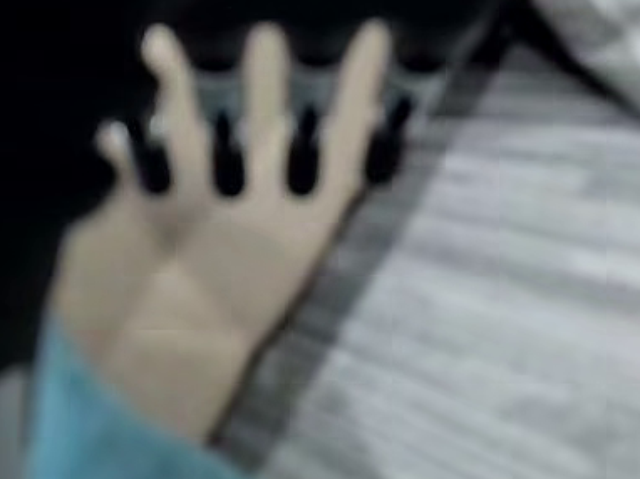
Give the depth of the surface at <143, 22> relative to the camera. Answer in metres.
approx. 0.062 metres

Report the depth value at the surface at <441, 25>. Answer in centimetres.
approx. 8.6 centimetres

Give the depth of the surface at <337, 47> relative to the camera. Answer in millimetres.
approx. 94 millimetres

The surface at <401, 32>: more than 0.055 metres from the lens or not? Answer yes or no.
yes

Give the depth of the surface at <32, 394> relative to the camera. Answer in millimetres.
approx. 86 millimetres

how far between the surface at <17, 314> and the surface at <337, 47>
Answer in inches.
approx. 2.7 inches

